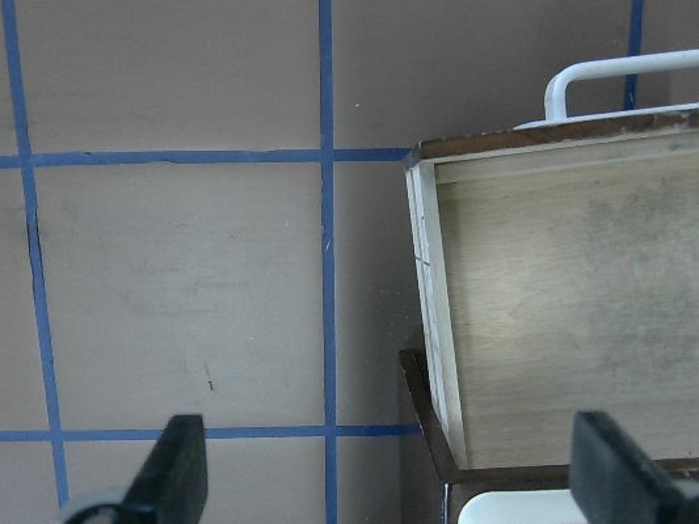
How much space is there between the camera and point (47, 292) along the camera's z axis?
1.669 feet

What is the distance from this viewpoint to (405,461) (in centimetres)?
51.1

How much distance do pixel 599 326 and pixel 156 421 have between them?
0.369 metres

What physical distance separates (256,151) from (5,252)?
0.733 feet

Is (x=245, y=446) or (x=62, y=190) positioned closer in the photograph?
(x=62, y=190)

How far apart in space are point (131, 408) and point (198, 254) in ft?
0.489

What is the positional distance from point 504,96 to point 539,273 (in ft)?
0.554

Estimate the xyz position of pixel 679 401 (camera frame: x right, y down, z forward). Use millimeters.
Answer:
(214, 90, 396)

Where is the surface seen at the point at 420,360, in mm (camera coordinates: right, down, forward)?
(57, 80, 493)

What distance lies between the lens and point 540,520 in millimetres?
292

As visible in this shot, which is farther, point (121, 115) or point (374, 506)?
point (374, 506)

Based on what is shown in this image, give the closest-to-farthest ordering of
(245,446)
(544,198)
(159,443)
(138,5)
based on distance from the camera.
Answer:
(159,443) → (544,198) → (138,5) → (245,446)

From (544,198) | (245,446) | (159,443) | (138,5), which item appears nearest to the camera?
(159,443)

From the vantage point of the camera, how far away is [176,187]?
49.5cm

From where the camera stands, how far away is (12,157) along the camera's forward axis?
48.8 cm

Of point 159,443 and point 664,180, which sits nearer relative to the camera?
point 159,443

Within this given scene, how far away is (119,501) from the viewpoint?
10.8cm

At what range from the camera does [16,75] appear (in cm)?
47.7

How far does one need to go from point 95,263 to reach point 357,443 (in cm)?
27.0

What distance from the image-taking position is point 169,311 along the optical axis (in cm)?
51.3

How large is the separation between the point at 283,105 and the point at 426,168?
19.5 centimetres

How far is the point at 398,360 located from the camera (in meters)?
0.524

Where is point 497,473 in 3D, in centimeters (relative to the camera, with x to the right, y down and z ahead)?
(7.9, 11.3, 32.5)
